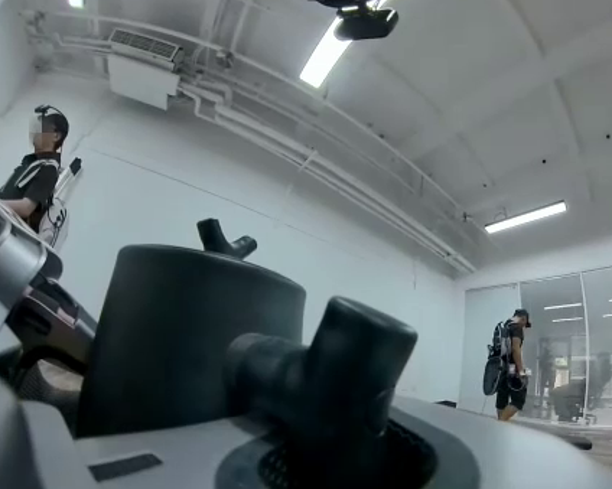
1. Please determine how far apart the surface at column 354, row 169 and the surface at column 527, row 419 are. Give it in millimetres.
Best guess: 5082 millimetres.
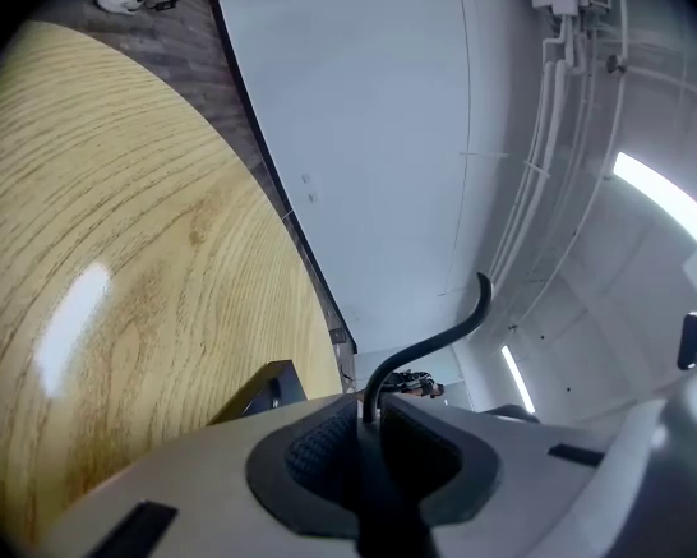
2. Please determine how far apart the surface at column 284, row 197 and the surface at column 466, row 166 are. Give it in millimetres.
Best guess: 2332 millimetres.
